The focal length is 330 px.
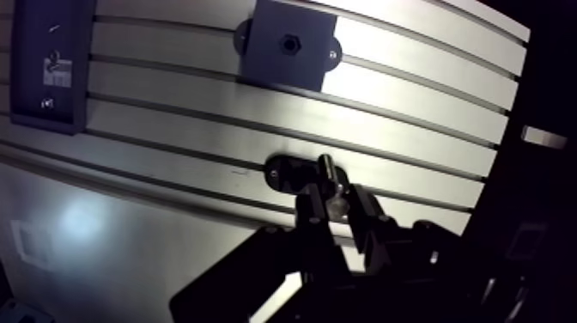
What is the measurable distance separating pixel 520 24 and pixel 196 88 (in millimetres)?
430

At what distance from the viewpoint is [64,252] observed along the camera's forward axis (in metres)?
0.45

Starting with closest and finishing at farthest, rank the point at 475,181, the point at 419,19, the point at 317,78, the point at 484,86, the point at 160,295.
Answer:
the point at 317,78, the point at 419,19, the point at 484,86, the point at 475,181, the point at 160,295

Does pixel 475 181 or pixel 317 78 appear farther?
pixel 475 181

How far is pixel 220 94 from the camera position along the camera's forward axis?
0.37 meters

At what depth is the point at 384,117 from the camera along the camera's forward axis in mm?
374

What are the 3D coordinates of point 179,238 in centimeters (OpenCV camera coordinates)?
(-13.0, 9.9, 42.5)

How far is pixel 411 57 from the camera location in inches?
13.58

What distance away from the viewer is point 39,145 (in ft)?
1.30

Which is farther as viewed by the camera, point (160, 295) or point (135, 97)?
point (160, 295)

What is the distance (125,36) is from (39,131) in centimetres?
20.1

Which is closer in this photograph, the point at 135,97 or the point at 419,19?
the point at 419,19

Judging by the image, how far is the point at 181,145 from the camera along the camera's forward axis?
391 mm

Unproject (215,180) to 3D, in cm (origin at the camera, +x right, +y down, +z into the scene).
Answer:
(-7.6, 2.0, 40.7)

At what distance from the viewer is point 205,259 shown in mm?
437

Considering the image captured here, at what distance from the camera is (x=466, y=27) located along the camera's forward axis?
327mm

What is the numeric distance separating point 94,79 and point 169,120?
118 mm

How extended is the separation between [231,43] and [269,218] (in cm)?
22.3

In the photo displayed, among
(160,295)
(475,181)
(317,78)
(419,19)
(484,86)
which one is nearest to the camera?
(317,78)

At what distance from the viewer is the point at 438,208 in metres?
0.41

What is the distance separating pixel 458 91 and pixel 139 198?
1.430 feet

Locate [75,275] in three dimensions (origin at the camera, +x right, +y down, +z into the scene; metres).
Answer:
(-0.345, 0.190, 0.466)

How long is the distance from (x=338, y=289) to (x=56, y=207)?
48.2 cm
